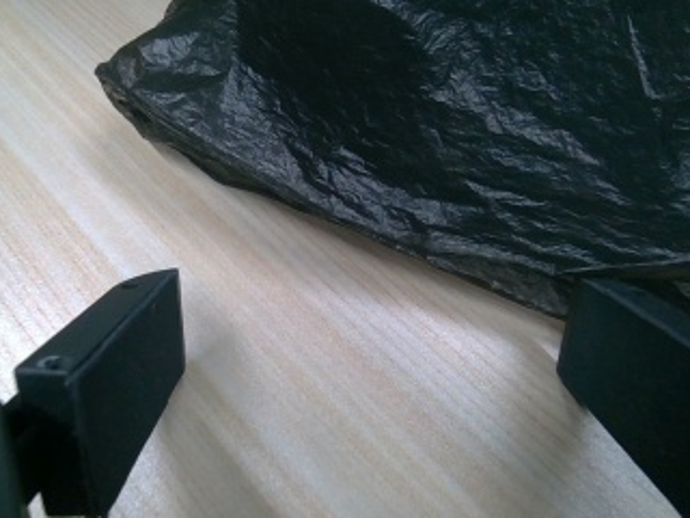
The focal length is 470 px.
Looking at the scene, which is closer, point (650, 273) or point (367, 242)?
point (650, 273)

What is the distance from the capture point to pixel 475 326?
11.1cm

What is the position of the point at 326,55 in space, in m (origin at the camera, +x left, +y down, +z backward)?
(0.004, -0.047, -0.108)

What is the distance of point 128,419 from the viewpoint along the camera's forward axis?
0.068m

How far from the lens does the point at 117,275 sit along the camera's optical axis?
4.44 inches

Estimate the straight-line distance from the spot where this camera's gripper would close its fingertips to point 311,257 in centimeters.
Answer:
1.5

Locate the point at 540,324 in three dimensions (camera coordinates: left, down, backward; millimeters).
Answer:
(-41, 14, -100)

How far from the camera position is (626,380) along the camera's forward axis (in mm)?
75

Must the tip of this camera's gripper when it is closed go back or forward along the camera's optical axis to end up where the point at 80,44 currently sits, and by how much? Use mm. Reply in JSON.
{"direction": "forward", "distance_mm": 37}

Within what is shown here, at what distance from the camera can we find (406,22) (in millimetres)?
114

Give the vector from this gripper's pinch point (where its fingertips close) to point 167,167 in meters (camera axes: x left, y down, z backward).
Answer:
(0.053, -0.032, -0.015)

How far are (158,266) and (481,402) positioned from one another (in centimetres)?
8.2

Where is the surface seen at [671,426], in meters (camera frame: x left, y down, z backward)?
(-0.046, 0.024, -0.068)

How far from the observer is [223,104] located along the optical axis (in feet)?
0.312

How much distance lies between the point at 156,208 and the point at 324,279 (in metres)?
0.049

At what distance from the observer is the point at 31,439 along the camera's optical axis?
5.5 centimetres

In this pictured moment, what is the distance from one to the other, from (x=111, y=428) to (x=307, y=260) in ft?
0.206

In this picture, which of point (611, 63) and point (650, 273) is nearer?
point (650, 273)

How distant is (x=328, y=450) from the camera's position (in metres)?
0.097

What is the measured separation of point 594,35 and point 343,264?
89 millimetres

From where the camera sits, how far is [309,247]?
4.68 inches

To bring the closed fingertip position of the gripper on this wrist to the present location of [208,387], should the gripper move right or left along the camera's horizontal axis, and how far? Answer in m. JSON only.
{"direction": "left", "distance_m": 0.034}

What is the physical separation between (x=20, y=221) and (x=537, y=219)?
0.409 ft

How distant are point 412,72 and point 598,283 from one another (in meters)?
0.062
